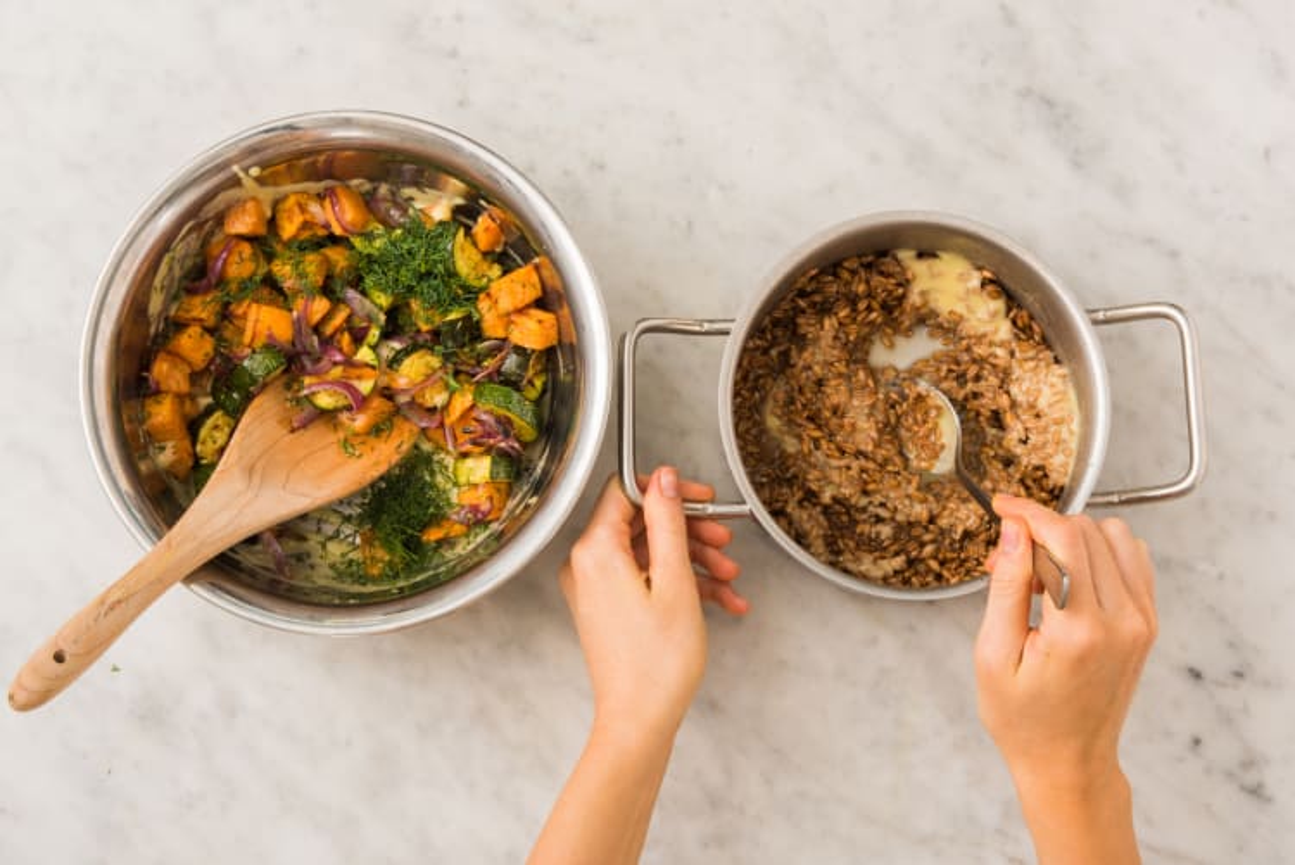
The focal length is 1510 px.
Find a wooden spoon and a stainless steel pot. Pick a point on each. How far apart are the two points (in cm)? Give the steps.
Wooden spoon: at (220, 524), depth ~ 75.1 cm
Stainless steel pot: at (1024, 290), depth ~ 81.5 cm
Difference across the image ~ 43.3 cm
Depth difference = 81.5 - 75.1 = 6.4 cm
Total distance = sqrt(difference across the image**2 + depth difference**2) = sqrt(43.3**2 + 6.4**2) = 43.8 cm
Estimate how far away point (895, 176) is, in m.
0.890
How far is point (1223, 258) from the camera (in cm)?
90.4
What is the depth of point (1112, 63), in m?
0.903
